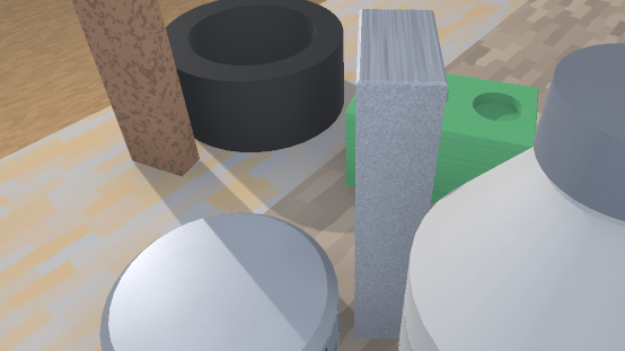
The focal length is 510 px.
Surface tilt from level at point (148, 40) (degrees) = 90
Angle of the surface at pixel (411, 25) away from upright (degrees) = 90
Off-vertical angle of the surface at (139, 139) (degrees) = 0
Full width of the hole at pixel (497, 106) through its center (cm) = 2.4
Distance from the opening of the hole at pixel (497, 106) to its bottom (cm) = 0.7
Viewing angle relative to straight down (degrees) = 48
